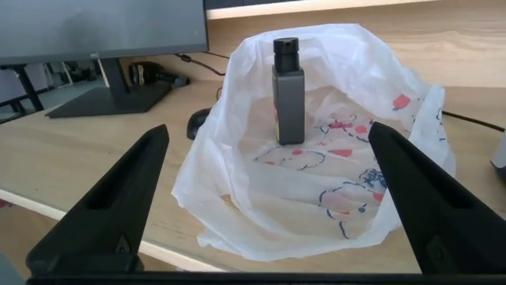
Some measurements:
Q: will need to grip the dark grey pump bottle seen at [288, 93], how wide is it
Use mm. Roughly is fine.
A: 39 millimeters
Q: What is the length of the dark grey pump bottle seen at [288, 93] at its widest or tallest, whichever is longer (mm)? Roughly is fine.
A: 140 millimeters
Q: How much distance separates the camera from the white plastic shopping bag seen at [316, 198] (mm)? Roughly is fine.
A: 259 millimeters
